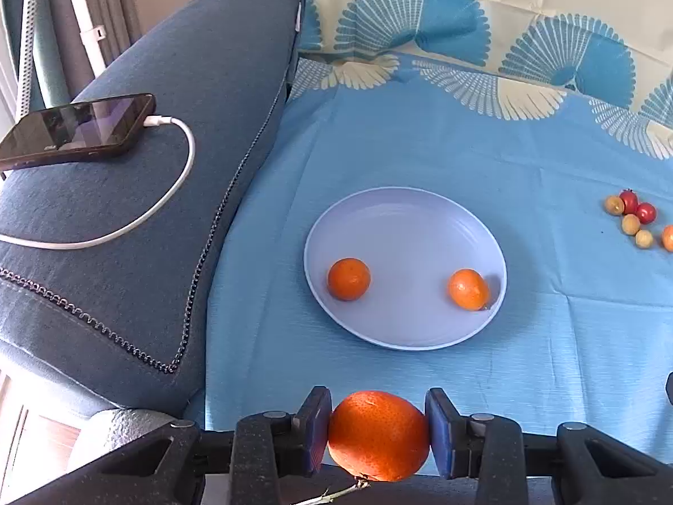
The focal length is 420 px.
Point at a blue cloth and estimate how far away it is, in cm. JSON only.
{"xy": [598, 316], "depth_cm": 42.0}
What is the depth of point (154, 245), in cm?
28.9
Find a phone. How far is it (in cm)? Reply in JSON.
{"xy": [75, 132], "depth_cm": 26.3}
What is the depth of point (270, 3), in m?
0.513
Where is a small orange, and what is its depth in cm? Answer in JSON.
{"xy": [378, 434], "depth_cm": 12.3}
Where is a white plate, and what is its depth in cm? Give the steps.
Pixel: (413, 237)
Edge pixels: (304, 268), (506, 268)
Apparent span = 506 - 304 = 202 px
Actual span ≈ 20.0 cm
Distance = focal length × actual span / apparent span = 420 × 20.0 / 202 = 41.6 cm
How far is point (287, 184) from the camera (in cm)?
46.5
